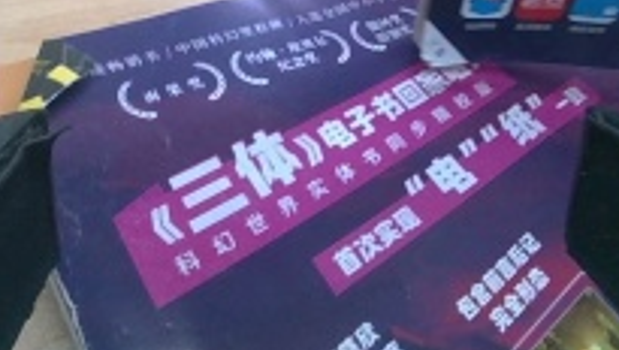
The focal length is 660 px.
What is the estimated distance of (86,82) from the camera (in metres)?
0.165

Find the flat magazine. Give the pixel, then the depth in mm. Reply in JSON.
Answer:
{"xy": [312, 242], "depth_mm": 155}

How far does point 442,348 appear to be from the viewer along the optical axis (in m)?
0.147

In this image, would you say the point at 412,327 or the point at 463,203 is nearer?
the point at 412,327

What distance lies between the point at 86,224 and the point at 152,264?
0.057 feet

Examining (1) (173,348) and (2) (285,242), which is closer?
(1) (173,348)

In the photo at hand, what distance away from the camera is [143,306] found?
0.135 meters

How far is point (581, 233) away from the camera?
104 millimetres

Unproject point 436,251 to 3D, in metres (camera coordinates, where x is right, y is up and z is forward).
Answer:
(0.029, -0.018, 0.162)

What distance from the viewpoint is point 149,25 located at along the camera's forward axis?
183mm

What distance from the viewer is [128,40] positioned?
0.584 ft

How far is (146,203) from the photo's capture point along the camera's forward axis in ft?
0.490

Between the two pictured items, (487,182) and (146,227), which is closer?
(146,227)

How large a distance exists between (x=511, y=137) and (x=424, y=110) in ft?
0.083

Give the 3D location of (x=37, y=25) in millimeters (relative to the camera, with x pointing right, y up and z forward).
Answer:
(-95, 52, 216)

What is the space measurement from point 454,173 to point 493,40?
0.045 meters

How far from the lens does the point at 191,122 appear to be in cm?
16.7
